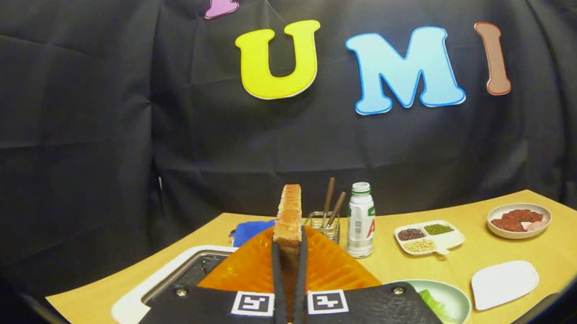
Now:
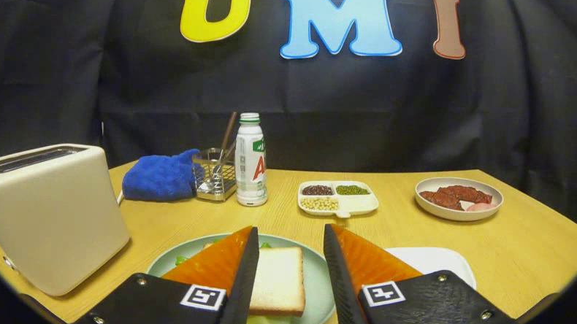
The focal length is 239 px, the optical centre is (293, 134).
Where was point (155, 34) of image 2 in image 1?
[214, 87]
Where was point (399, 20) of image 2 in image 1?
[458, 66]
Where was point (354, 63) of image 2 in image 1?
[425, 114]
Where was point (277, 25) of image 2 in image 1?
[346, 78]
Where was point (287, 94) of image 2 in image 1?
[367, 149]
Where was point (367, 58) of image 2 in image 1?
[436, 108]
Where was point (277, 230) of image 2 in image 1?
[396, 274]
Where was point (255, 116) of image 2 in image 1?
[366, 187]
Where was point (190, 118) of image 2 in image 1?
[268, 175]
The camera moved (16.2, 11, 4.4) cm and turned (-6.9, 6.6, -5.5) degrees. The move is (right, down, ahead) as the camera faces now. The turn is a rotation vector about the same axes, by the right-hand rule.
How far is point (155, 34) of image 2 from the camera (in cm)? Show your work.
Match in image 1: (214, 87)
Lens distortion: too large to triangulate
Estimated depth ≈ 73.2 cm
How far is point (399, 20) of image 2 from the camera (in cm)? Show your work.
Match in image 1: (458, 66)
Lens distortion: too large to triangulate
Estimated depth ≈ 59.4 cm
